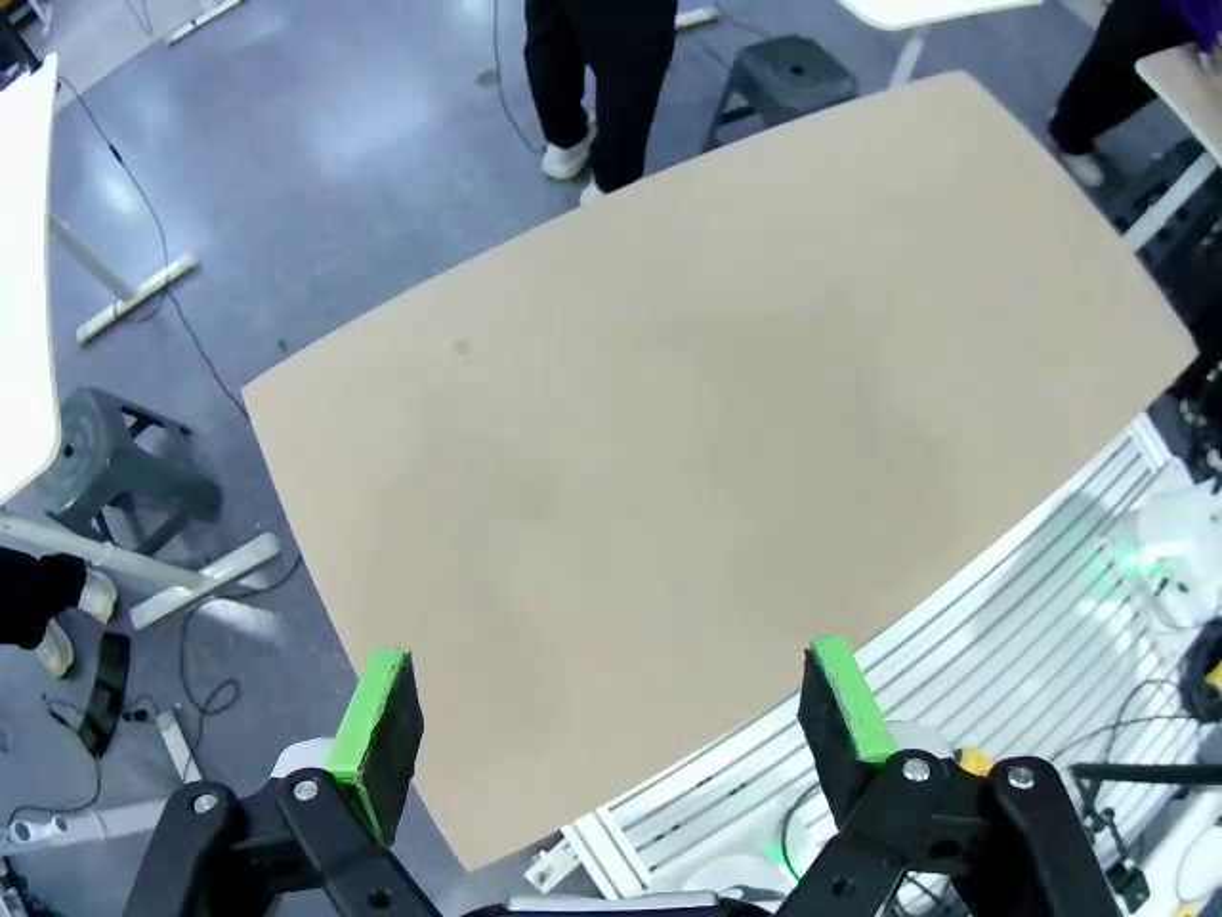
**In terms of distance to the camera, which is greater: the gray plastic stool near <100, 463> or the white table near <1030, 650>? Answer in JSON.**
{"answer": "gray plastic stool"}

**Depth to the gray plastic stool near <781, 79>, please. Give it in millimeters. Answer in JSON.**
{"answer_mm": 1474}

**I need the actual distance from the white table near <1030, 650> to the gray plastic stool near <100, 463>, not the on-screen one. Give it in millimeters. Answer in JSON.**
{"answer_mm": 1742}

